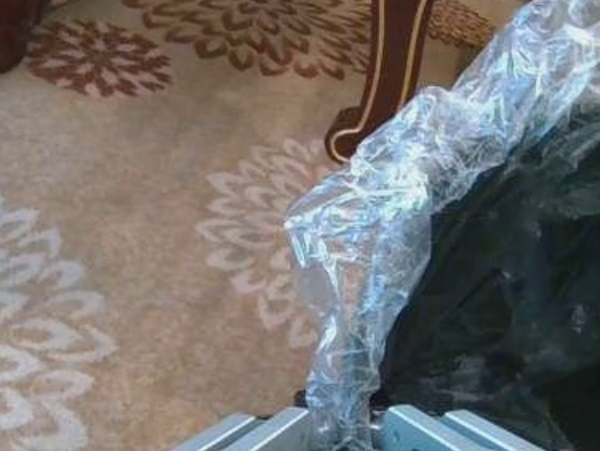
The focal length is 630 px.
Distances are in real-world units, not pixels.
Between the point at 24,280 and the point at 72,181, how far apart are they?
0.166m

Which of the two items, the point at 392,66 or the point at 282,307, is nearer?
the point at 282,307

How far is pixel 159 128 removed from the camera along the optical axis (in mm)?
887

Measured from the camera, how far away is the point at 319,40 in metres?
1.227

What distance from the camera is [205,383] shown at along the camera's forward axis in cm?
60.6

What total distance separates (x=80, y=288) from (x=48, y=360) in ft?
0.304

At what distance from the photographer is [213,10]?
1202mm

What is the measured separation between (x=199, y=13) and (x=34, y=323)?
751 mm

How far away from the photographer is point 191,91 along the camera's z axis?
0.976m

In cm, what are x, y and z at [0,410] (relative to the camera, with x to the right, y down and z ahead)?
(-25.7, 15.9, 53.4)

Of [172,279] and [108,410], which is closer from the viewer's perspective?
[108,410]

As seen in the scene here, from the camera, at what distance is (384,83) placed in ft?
2.819

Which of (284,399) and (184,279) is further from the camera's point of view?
(184,279)

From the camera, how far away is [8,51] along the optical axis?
0.859 meters

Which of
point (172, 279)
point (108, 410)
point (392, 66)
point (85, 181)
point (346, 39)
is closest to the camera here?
point (108, 410)

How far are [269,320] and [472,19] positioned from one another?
3.766 ft

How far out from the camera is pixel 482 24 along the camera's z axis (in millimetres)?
1544

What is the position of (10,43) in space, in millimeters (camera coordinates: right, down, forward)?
(-388, -243, 854)

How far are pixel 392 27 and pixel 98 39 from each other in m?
0.487

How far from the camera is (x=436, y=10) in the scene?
1.532 meters

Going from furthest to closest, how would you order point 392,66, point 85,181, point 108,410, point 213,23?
point 213,23, point 392,66, point 85,181, point 108,410

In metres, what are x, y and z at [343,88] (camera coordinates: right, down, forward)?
(0.076, -0.238, 1.114)

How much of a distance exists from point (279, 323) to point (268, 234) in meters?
0.141
